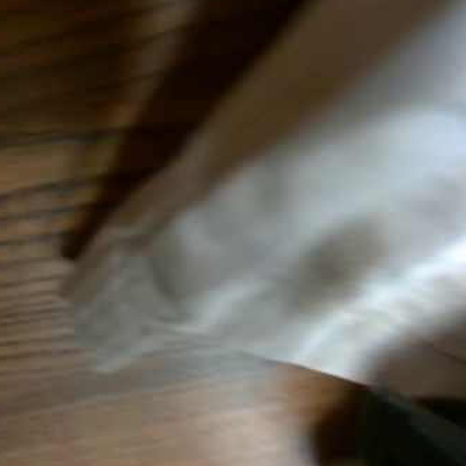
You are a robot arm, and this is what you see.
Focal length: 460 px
To land the fingertips on the pale beige garment at pixel (368, 225), translate the gripper five centimetres to the right, three centimetres up and two centimetres forward.
